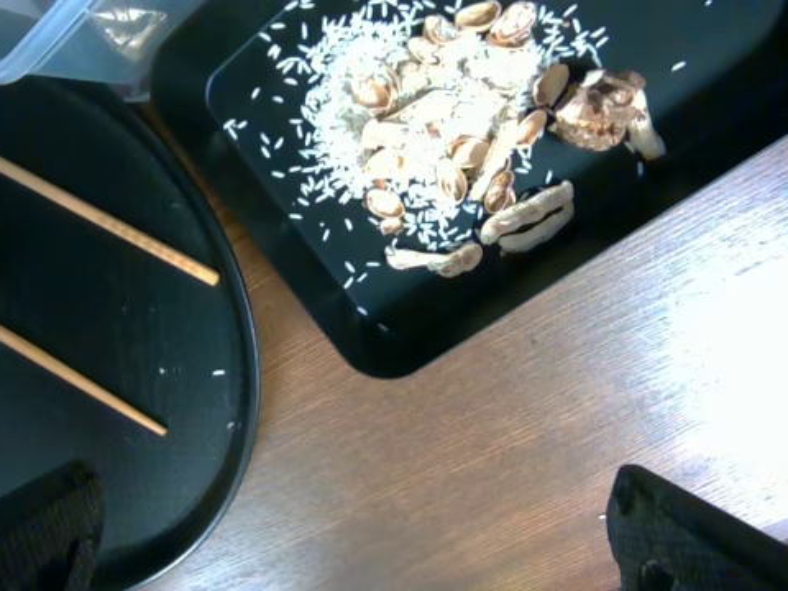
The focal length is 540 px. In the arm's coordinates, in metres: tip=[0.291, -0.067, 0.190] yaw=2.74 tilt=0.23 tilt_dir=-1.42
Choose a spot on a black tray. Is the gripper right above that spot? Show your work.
Black tray: at (778, 56)
Going straight down, the gripper lands at: (400, 276)
Offset right in the picture ~ 0.166 m
Offset up in the picture ~ 0.105 m
Picture right, in the arm's axes = (cos(yaw), sin(yaw)) = (cos(2.74), sin(2.74)) = (-0.920, 0.391)
Picture up, in the arm's axes = (-sin(yaw), cos(yaw)) = (-0.391, -0.920)
Move = offset right * picture right + offset up * picture up = 0.166 * (-0.920, 0.391) + 0.105 * (-0.391, -0.920) = (-0.194, -0.032) m
New position = tip + move = (0.291, -0.067) + (-0.194, -0.032) = (0.097, -0.099) m
Length of the move = sqrt((-0.194)**2 + (-0.032)**2) = 0.197 m
Lined up (within 0.02 m)? 0.197 >= 0.02, so no
